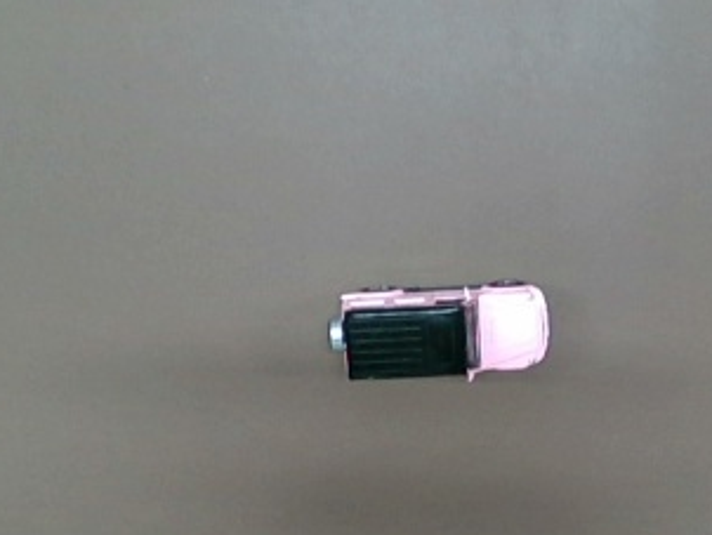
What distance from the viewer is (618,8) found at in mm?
538

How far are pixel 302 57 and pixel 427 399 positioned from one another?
22.4 centimetres

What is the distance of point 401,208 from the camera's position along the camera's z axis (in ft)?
1.863

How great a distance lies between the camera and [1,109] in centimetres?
58.4

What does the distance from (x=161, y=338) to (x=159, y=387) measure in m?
0.033

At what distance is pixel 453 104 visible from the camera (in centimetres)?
55.6

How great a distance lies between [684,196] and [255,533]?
35.2cm

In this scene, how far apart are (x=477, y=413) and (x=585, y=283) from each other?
0.353 ft

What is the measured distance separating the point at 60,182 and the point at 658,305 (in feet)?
1.246

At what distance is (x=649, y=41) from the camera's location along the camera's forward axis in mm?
539

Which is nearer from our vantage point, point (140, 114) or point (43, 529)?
point (140, 114)

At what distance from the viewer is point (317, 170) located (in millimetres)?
570

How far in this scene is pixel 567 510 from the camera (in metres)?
0.581

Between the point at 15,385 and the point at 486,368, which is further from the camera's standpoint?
the point at 15,385

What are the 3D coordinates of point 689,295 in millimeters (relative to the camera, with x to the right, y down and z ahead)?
(208, 18, 556)

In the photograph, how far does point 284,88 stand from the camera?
56.5cm

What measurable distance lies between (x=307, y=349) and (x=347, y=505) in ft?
0.354

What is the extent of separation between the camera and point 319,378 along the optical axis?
0.587m

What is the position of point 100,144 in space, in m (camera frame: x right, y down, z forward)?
(-0.155, -0.074, 0.581)

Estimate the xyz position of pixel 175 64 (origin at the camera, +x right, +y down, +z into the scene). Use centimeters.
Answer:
(-10.7, -12.0, 57.0)

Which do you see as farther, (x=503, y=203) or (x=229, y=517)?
(x=229, y=517)
